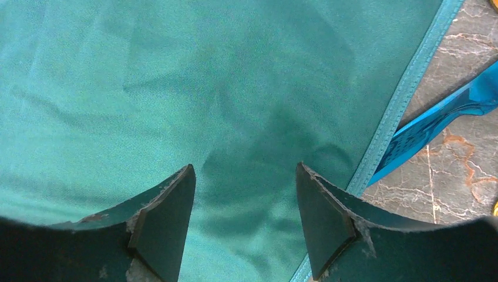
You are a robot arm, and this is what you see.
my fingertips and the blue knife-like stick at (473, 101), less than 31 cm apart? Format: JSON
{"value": true}

